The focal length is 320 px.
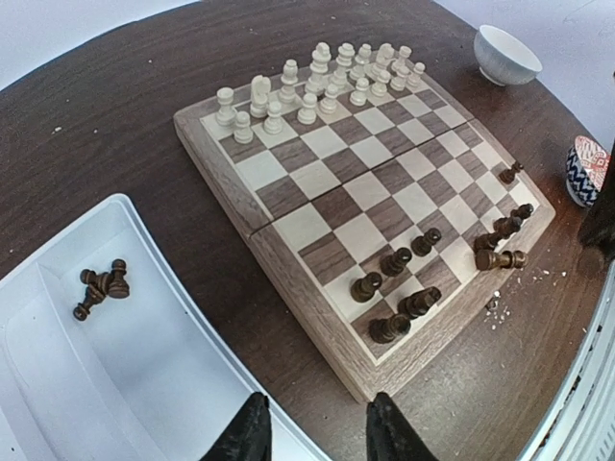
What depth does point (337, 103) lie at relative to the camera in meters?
0.291

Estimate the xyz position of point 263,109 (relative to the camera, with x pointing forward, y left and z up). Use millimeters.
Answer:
(261, 45, 112)

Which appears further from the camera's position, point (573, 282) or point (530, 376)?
point (573, 282)

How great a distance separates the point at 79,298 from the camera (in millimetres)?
196

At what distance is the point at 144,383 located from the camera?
0.183m

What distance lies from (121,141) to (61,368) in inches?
8.24

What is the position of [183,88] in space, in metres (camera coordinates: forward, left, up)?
(0.304, 0.144, 0.163)

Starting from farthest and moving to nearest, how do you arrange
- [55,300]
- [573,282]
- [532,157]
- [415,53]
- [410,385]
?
[415,53] → [532,157] → [573,282] → [410,385] → [55,300]

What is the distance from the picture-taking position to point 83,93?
28.5 cm

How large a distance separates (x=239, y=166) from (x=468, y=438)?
0.280 m

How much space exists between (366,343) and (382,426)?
131 mm

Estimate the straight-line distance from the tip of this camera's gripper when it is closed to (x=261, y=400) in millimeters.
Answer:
20

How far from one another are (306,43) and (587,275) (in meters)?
0.461

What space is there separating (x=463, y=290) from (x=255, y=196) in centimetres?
17.2

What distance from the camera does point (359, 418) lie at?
20.1cm

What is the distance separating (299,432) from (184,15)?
0.526 m

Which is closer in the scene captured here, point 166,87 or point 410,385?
point 410,385

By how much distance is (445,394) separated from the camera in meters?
0.216

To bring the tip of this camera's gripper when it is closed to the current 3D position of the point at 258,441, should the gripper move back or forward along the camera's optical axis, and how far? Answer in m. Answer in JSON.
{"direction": "back", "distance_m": 0.023}

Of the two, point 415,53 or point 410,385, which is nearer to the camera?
point 410,385

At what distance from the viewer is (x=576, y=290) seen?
281 millimetres

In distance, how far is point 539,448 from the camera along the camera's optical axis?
201 millimetres

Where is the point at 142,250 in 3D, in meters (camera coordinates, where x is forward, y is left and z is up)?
(0.222, 0.132, -0.008)

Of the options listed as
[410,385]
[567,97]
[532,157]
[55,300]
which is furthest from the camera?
[567,97]

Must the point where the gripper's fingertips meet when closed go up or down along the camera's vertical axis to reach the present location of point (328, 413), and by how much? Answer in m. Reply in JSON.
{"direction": "down", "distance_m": 0.066}

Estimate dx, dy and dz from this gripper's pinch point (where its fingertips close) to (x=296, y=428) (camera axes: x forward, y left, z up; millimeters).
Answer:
(63, 12, -50)

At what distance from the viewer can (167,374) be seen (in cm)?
19.0
